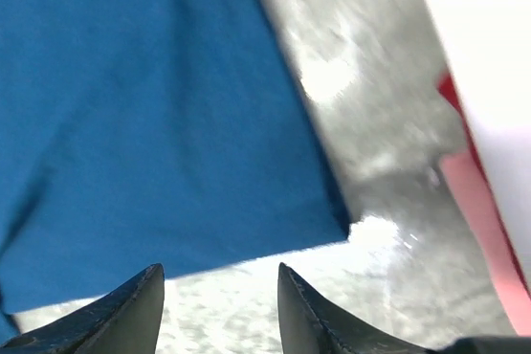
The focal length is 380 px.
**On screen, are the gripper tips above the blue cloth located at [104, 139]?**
No.

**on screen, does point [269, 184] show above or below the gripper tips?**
Above.

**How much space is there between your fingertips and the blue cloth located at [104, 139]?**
0.142 meters.

